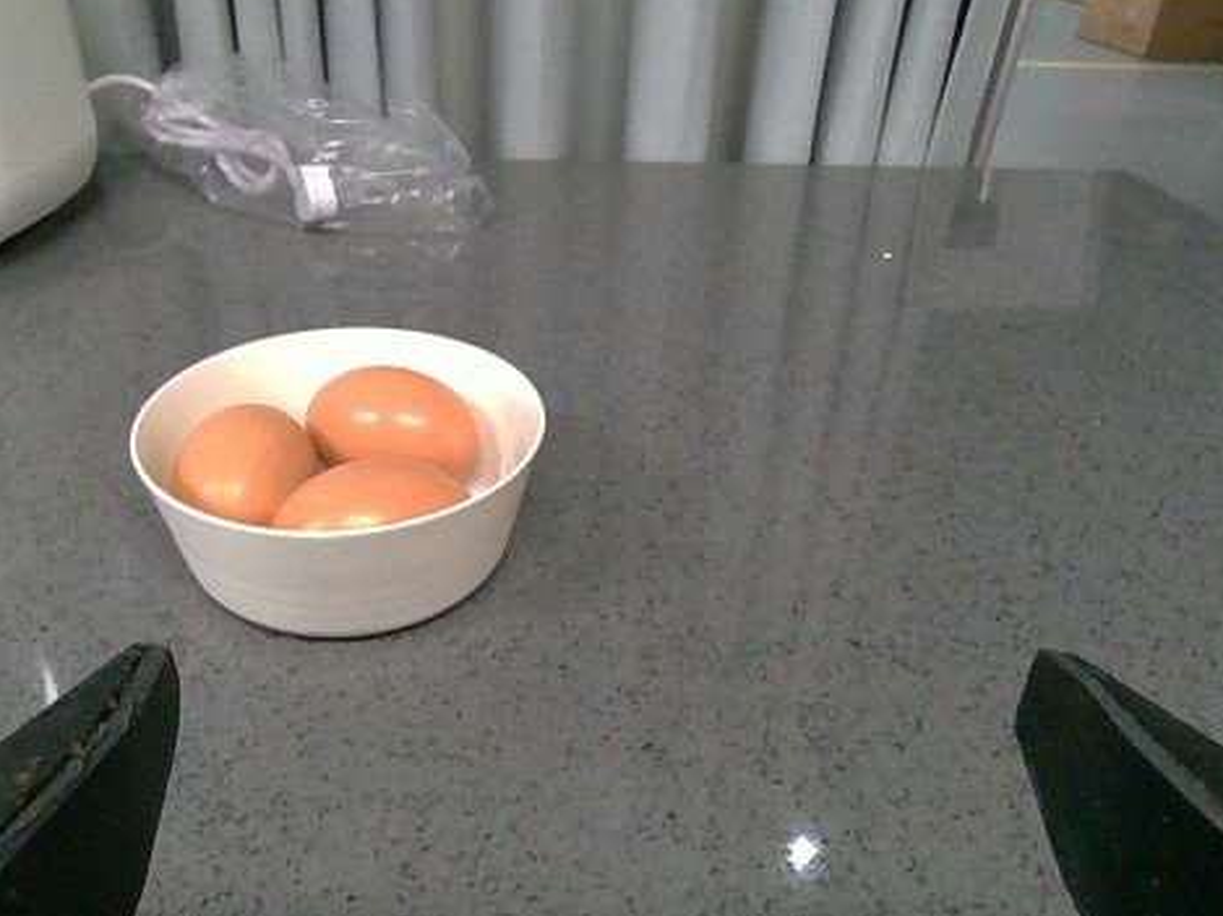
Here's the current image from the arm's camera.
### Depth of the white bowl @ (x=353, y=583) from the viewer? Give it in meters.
0.270 meters

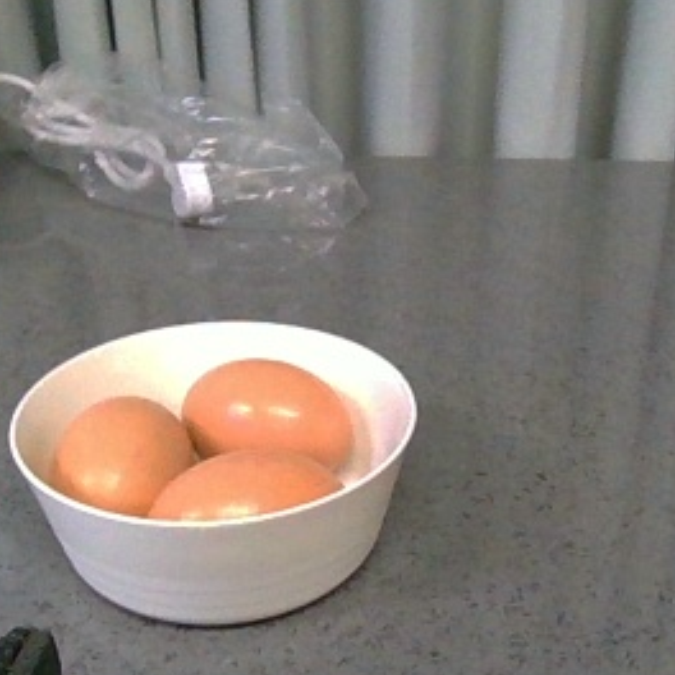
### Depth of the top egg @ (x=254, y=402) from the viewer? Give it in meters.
0.328 meters

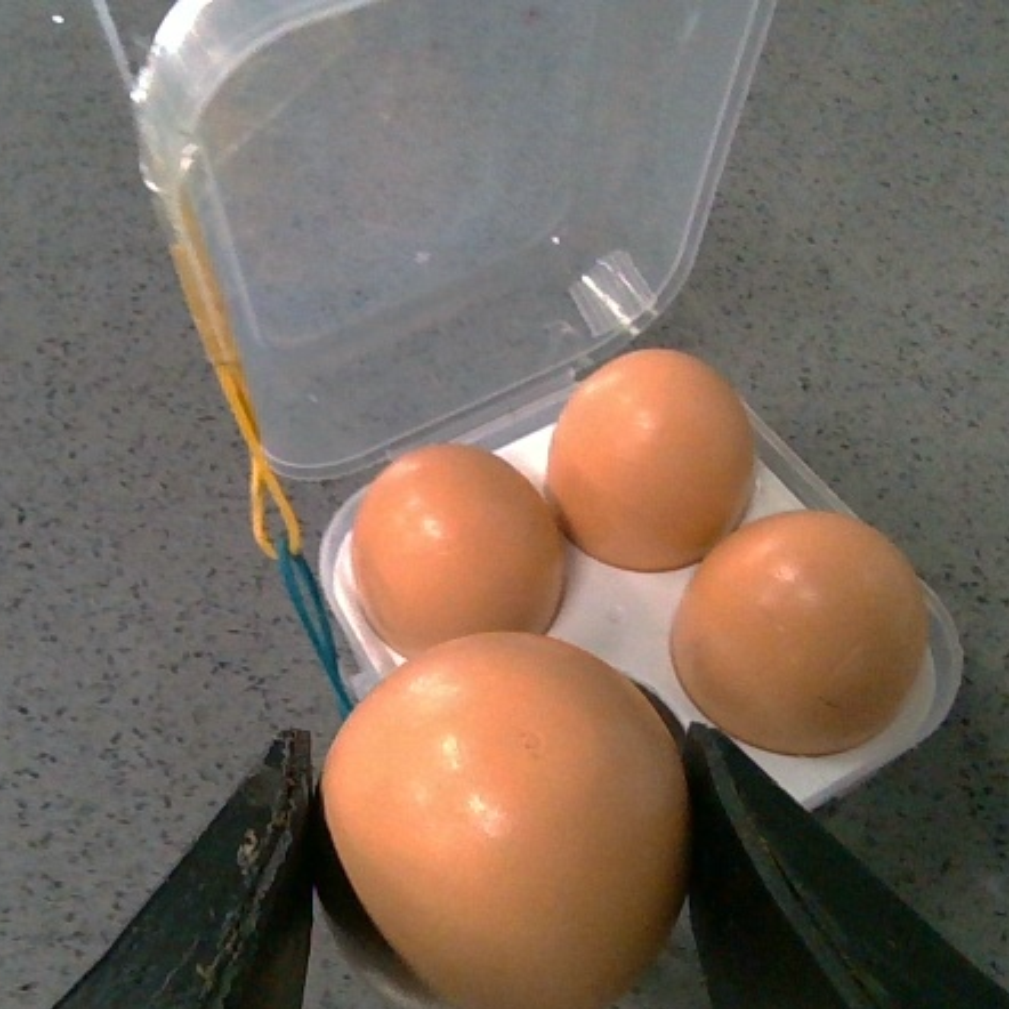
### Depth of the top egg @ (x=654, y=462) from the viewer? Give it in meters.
0.175 meters

